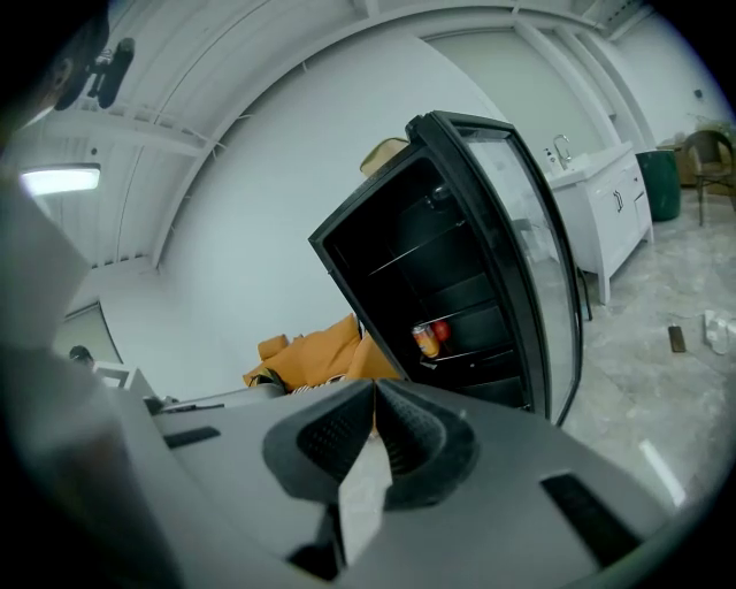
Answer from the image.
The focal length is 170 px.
Pixel column 240, row 247 has a depth from the camera of 1226 mm.
Pixel column 243, row 235 is at a depth of 1196 mm.
Of the pair pixel column 483, row 161 and pixel column 224, row 242, the one farther out is pixel column 224, row 242.
The Euclidean distance from pixel column 312, row 377 to pixel column 232, row 252 measures 1248 mm.
The 3D distance between pixel column 240, row 247 and pixel column 480, row 334 comes to 1747 mm.
The scene depth at pixel column 480, row 334 is 630 mm.
Relative to the camera, pixel column 232, row 252 sits at a depth of 1250 mm.
Pixel column 312, row 377 has a depth from the camera of 1098 mm.
